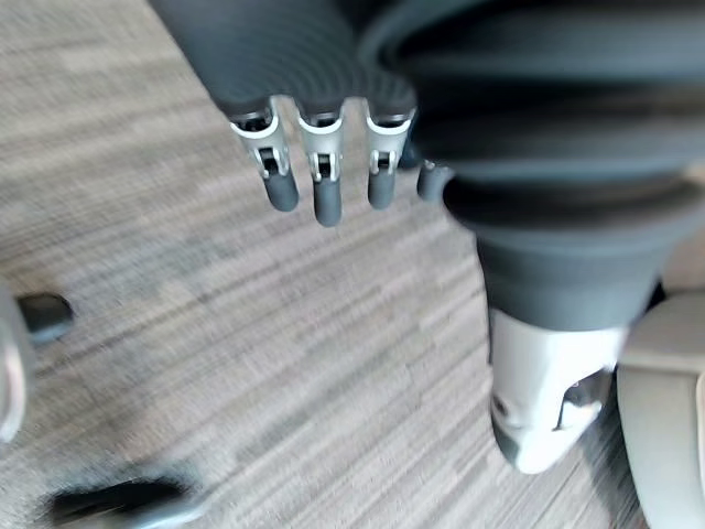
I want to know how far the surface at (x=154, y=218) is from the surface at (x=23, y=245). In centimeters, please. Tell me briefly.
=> Best guess: 15.2 centimeters.
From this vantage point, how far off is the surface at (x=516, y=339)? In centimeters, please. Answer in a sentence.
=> It's 11.7 centimeters away.
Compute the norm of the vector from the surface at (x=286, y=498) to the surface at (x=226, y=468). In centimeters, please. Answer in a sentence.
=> That's roughly 11.9 centimeters.
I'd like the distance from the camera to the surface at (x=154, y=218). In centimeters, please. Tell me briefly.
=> Roughly 50.0 centimeters from the viewpoint.
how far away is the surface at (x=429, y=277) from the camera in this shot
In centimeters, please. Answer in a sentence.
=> The surface at (x=429, y=277) sits about 75.1 centimeters away.
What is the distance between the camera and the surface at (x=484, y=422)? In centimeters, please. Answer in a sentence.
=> That's 79.7 centimeters.
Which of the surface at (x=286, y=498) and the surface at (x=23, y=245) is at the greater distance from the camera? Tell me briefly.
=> the surface at (x=286, y=498)
